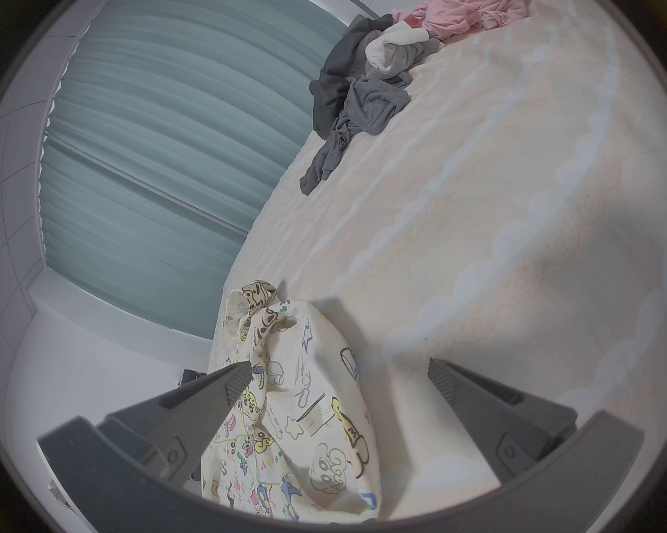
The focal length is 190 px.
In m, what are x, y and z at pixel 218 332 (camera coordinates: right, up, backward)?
(-0.520, -0.297, -0.748)

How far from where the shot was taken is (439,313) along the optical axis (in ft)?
0.306

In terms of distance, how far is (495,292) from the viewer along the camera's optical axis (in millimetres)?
73

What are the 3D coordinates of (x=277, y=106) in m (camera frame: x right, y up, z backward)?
(-0.362, 1.039, -0.971)

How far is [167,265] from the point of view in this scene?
1.398 meters

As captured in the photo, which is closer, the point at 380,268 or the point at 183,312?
the point at 380,268

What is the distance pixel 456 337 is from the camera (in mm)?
81

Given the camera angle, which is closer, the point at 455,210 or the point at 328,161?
the point at 455,210

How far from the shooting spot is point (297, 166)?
68.4cm

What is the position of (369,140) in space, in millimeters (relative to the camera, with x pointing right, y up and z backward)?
(55, 193, -253)

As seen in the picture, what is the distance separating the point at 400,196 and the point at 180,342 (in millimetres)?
2728

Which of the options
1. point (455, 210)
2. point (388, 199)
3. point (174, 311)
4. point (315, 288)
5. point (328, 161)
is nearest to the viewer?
point (455, 210)

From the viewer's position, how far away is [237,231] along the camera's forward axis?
4.628 ft

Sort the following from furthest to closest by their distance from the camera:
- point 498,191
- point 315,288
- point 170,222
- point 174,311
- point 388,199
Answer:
1. point 174,311
2. point 170,222
3. point 315,288
4. point 388,199
5. point 498,191

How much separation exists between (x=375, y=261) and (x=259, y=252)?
515mm

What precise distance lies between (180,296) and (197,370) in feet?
2.989

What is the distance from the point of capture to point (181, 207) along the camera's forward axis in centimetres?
116.2

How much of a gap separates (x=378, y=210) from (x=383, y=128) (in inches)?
6.28

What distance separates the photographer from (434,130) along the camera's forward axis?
144mm

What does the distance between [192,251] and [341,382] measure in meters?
1.788

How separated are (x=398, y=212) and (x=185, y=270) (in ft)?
6.448

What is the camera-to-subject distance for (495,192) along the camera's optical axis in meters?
0.086

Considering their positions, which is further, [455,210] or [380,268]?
[380,268]
